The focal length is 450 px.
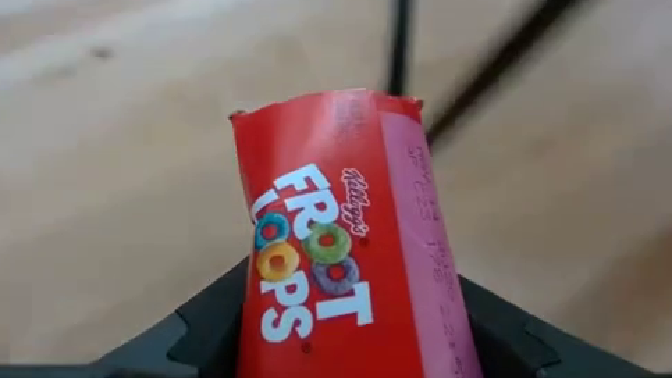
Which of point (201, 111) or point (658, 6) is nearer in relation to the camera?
point (201, 111)

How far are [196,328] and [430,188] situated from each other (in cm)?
4.6

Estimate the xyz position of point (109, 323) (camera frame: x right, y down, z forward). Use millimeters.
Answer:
(-94, 55, 178)

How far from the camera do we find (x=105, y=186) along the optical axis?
19.5cm

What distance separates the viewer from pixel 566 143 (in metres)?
0.250

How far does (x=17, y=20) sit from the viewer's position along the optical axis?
21.2 centimetres

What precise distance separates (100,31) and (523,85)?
0.739 feet

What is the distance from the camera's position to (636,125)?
0.862 ft

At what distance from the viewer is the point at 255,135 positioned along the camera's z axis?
0.082m

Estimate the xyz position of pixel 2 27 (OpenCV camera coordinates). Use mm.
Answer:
(-164, -80, 209)

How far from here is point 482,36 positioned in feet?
0.860

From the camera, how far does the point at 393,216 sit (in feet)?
0.239

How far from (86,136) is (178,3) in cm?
8.7

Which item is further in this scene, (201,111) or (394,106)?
(201,111)

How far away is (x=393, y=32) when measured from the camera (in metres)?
0.252

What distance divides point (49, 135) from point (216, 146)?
7.6 centimetres

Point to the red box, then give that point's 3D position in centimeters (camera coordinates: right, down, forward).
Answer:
(349, 309), at (0.2, 1.7, 6.5)

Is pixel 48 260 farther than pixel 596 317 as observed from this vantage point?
No
